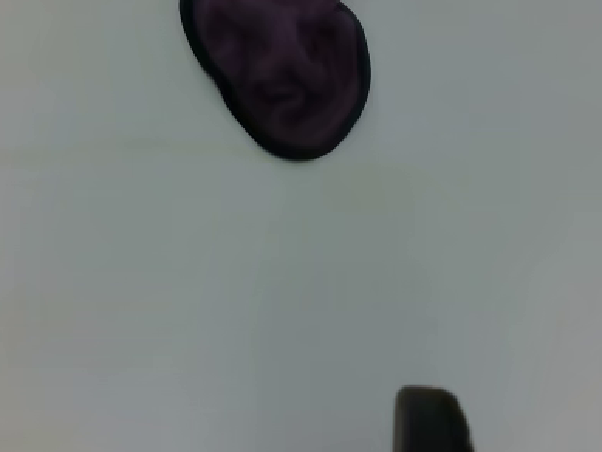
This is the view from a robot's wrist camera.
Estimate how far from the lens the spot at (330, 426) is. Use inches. approximately 19.3 in
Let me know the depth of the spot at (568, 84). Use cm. approximately 62.9 cm
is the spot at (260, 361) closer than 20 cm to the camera no
